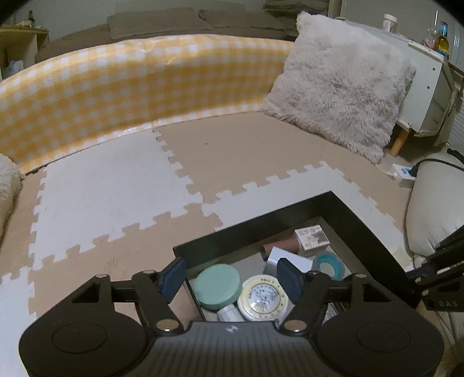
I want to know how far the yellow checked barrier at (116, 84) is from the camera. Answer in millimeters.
In this image, the depth of the yellow checked barrier at (116, 84) is roughly 336mm.

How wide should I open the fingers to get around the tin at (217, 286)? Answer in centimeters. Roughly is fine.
The tin at (217, 286) has a width of 5cm.

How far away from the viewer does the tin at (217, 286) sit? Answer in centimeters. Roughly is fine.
The tin at (217, 286) has a depth from the camera of 20cm.

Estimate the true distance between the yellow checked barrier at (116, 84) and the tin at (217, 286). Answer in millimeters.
Measured in 3D, the distance from the yellow checked barrier at (116, 84) to the tin at (217, 286) is 418mm.

